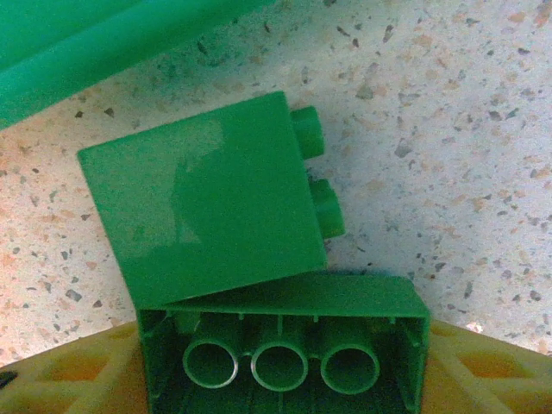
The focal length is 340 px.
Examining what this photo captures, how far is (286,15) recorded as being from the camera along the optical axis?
0.081 meters

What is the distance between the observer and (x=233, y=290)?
80 mm

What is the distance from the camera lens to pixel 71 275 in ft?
0.326

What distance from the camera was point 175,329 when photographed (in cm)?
8.7

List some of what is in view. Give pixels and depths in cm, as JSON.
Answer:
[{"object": "long green brick", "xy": [285, 341], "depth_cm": 7.5}, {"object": "green bin", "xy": [87, 52], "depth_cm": 5.3}]

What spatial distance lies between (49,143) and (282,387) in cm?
8.8

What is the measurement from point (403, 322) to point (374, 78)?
0.193 ft

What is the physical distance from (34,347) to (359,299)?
0.102 metres

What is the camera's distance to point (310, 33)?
0.081 m

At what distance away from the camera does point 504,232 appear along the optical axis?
0.089m

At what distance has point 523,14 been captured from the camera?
7.8 cm

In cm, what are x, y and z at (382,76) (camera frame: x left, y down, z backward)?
(-2.6, -3.3, -8.2)

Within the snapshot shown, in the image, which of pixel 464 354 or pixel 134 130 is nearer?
pixel 464 354

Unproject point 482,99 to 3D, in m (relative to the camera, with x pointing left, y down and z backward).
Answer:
(-0.050, -0.027, -0.082)

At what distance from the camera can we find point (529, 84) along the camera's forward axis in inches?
3.17

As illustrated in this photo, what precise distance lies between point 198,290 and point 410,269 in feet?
0.194

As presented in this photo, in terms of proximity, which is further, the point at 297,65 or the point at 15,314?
the point at 15,314
